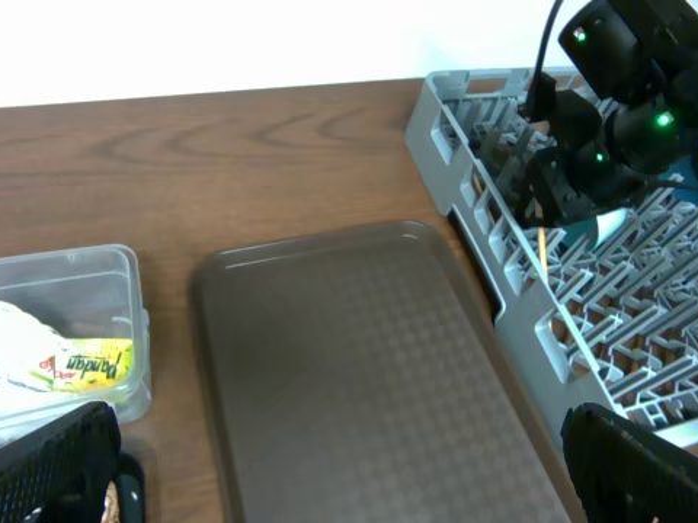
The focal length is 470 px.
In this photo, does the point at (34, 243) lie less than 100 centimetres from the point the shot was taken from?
Yep.
